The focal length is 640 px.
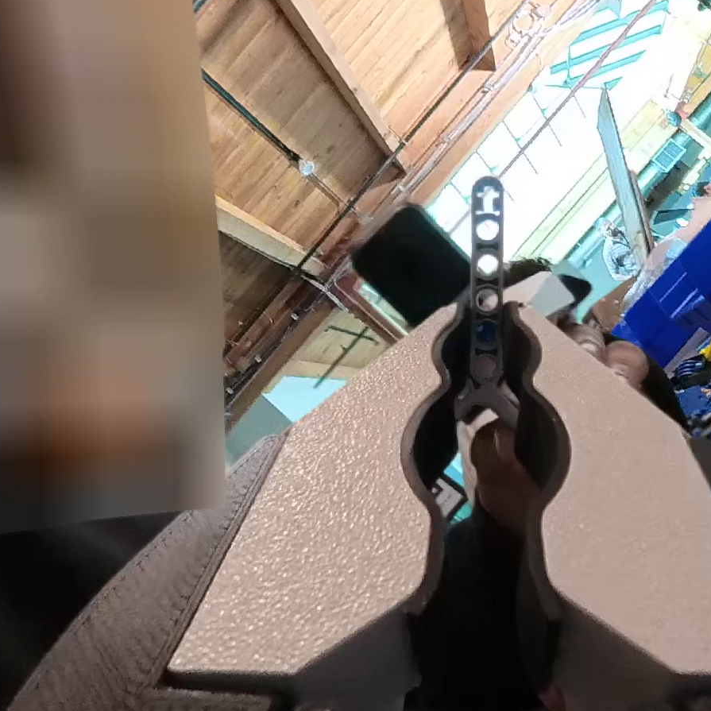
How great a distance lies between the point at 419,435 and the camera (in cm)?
9.6

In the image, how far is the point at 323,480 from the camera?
0.088m

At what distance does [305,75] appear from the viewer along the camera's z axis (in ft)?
14.513

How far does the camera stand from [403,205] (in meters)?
0.310

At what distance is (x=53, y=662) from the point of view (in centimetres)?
7.1

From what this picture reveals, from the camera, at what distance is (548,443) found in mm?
94

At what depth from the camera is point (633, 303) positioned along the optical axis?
1003mm

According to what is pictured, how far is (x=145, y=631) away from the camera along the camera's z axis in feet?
0.238

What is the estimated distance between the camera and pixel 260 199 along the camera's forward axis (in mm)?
5001
